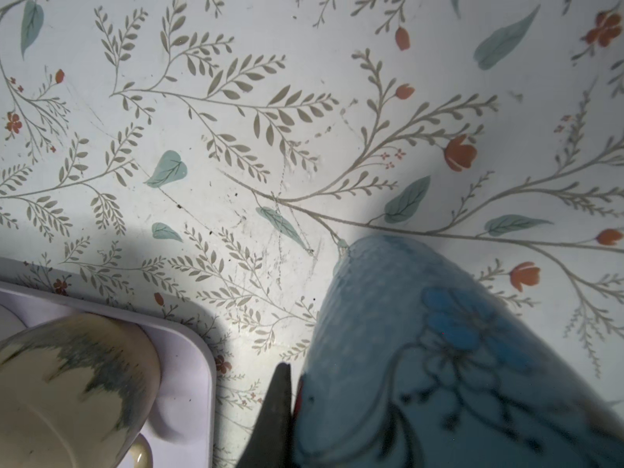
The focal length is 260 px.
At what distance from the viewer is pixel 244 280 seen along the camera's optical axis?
175 millimetres

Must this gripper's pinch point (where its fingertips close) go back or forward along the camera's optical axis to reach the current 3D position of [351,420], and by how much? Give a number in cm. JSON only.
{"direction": "back", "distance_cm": 4.3}

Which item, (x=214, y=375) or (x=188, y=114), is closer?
(x=188, y=114)

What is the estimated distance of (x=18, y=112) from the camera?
6.68 inches

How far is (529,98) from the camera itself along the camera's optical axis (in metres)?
0.13

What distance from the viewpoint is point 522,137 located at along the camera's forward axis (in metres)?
0.14

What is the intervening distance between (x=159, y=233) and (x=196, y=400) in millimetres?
123

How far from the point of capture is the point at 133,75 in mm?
154

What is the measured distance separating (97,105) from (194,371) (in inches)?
7.18

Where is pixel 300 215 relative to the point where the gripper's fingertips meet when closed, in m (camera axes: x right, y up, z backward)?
(-0.003, 0.059, -0.065)

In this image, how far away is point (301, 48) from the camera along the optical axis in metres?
0.14

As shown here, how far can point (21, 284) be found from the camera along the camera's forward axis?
203 mm

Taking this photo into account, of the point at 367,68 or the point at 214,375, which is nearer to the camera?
the point at 367,68

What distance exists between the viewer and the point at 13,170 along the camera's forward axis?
0.592 feet

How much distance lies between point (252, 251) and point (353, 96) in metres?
0.10

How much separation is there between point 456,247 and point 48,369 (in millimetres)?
230

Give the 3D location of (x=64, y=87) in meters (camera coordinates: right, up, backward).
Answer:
(-0.160, 0.089, -0.161)

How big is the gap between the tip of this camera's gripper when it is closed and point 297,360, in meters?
0.09

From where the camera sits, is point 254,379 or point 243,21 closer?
point 243,21

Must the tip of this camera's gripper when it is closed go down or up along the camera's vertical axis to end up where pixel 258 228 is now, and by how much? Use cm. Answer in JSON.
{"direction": "up", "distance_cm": 5.2}

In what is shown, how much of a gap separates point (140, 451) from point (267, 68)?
0.27 m

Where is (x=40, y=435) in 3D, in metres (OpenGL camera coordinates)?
(-0.130, -0.090, -0.122)

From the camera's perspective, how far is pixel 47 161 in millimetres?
175

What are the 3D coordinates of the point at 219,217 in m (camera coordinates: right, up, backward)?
(-0.060, 0.010, -0.168)
